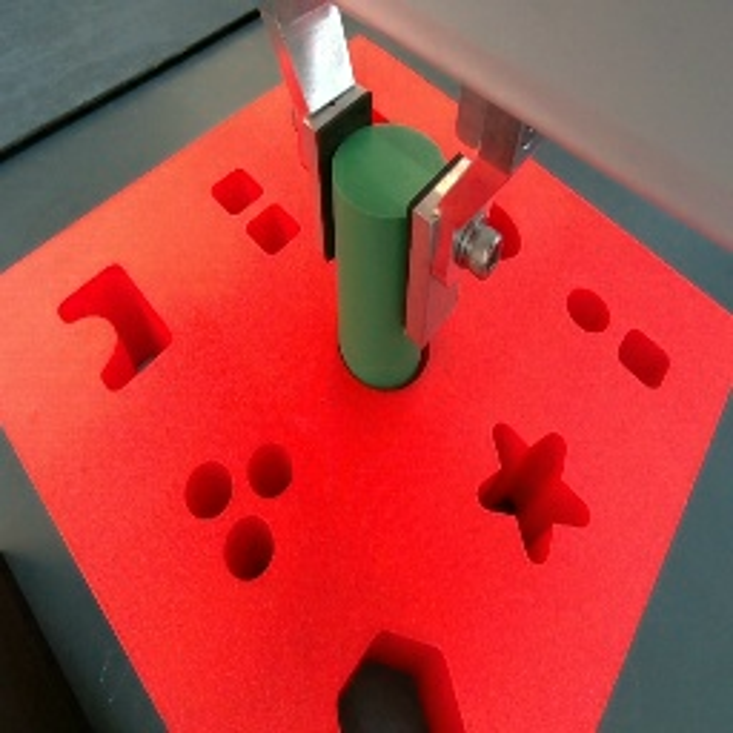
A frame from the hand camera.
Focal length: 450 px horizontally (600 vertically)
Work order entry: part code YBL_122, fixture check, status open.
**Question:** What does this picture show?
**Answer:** A gripper's two metal fingers hold a green cylinder upright at a round hole in a red board that has several other shaped cutouts.

**Question:** Is the spot at column 433, row 310 or the spot at column 78, row 668 the nearer one?
**Answer:** spot at column 433, row 310

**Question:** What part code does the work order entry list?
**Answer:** The part code listed is YBL_122.

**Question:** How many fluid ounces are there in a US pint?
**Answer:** There are 16 US fluid ounces in a US pint.

**Question:** How far back from the lens is the spot at column 136, row 41? Answer in cm. No need to be exact. Just the number.
**Answer:** 29

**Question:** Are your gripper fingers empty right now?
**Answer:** No, they are holding something.

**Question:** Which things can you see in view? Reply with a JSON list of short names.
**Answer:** ["green cylinder", "red board with shaped holes", "metal gripper fingers", "bolt", "grey surface"]

**Question:** From the camera, how far is the peg at column 385, row 259? Answer in cm. No need to be exact. Just the number.
**Answer:** 13

